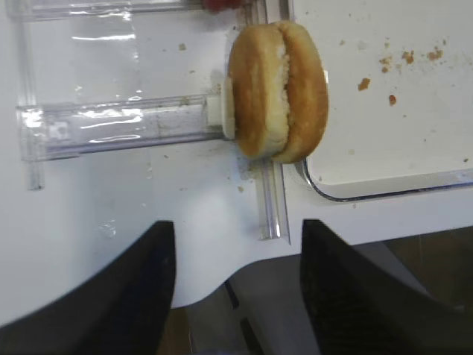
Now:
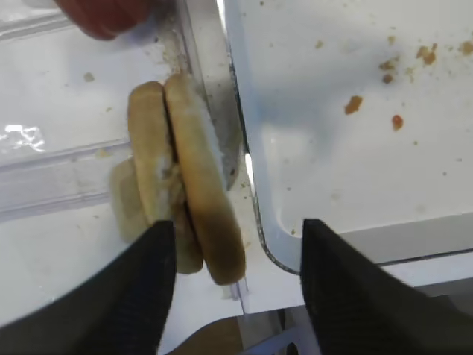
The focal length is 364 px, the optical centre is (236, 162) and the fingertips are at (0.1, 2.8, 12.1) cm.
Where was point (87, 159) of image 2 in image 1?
[171, 106]
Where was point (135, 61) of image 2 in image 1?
[217, 40]
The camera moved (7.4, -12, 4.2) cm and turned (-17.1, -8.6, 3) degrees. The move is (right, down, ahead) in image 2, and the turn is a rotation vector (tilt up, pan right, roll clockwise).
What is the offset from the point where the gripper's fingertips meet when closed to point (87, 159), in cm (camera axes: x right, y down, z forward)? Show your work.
Match in image 1: (171, 106)
Lens distortion: small
Without the rotation = (171, 106) rotated by (17.1, 8.6, -3) degrees = (217, -10)
Shift in y = -10 - 159 = -169 px
Pixels from centre = -10 - 162 = -172 px
Depth = (focal length * move down - pixels from centre * move ahead) / shift = (364 * (-12) - (-172) * 4.2) / (-169) = (-4368 - (-722.4)) / (-169) = -3645.6 / (-169) = 21.6 cm
Right of the camera = (x - centre x) * depth / focal length = (87 - 236) * 21.6 / 364 = -8.8 cm
Down from the camera = (y - centre y) * depth / focal length = (159 - 162) * 21.6 / 364 = -0.2 cm
From the fingertips = (right, down, depth) - fingertips = (-8.8, -0.2, 21.6) - (0.1, 2.8, 12.1) = (-8.9, -3.0, 9.5) cm
Between the fingers? no
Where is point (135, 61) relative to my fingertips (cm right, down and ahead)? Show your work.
Match in image 1: (217, 40)
Lens distortion: small
Without the rotation = (217, 40) rotated by (17.1, 8.6, -3) degrees = (263, -100)
Shift in y = -100 - 61 = -161 px
Pixels from centre = -100 - 162 = -262 px
Depth = (focal length * move down - pixels from centre * move ahead) / shift = (364 * (-12) - (-262) * 4.2) / (-161) = (-4368 - (-1100.4)) / (-161) = -3267.6 / (-161) = 20.3 cm
Right of the camera = (x - centre x) * depth / focal length = (135 - 236) * 20.3 / 364 = -5.6 cm
Down from the camera = (y - centre y) * depth / focal length = (61 - 162) * 20.3 / 364 = -5.6 cm
From the fingertips = (right, down, depth) - fingertips = (-5.6, -5.6, 20.3) - (0.1, 2.8, 12.1) = (-5.7, -8.4, 8.2) cm
Between the fingers? no
